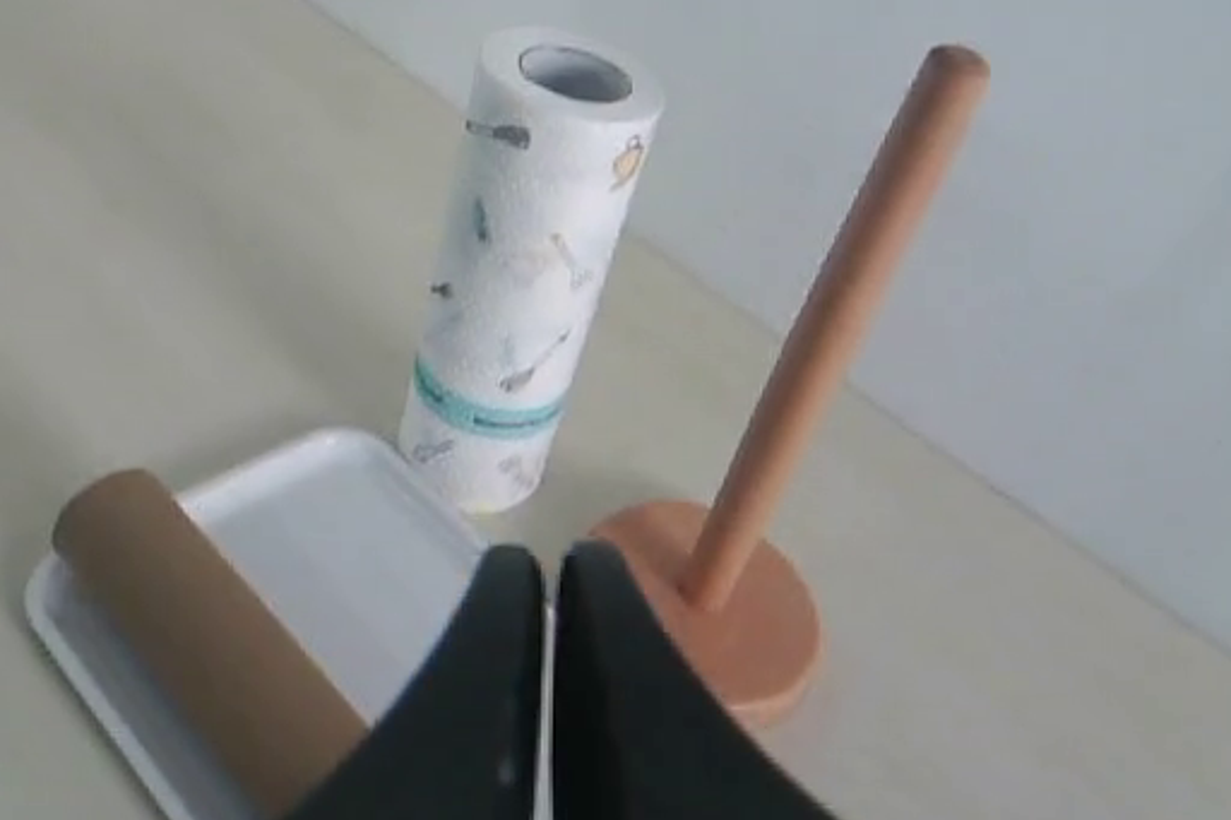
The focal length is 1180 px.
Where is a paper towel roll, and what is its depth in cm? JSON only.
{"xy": [563, 109], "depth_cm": 48.6}
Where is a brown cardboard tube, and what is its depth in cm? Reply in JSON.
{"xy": [275, 722], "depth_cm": 44.4}
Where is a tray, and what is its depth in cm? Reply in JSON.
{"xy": [323, 520], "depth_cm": 60.2}
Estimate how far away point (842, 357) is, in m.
0.492
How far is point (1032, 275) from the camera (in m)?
0.702
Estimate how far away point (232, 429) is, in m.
0.631
